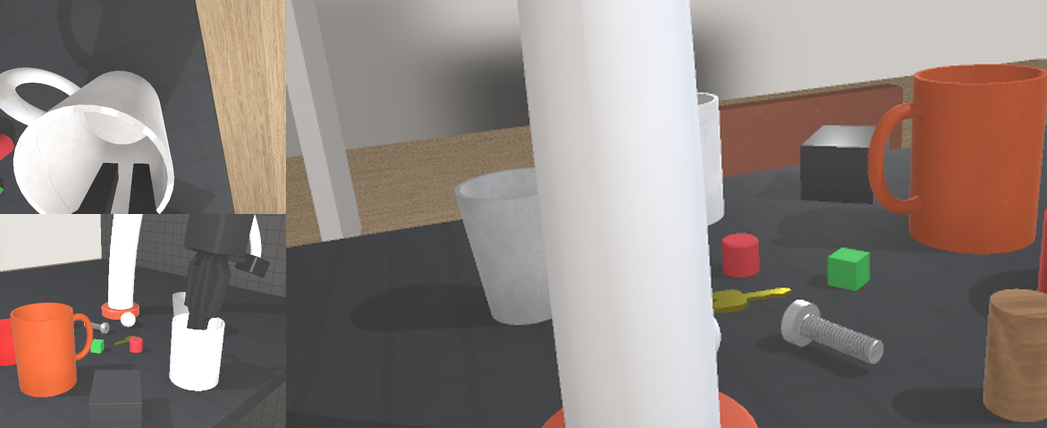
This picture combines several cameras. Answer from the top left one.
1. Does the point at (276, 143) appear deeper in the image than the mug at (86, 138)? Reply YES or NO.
YES
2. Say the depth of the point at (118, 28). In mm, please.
146 mm
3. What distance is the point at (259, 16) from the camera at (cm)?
81.2 cm
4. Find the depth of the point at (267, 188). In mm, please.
1129 mm
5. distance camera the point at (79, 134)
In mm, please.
151 mm
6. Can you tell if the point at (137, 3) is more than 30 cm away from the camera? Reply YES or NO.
NO
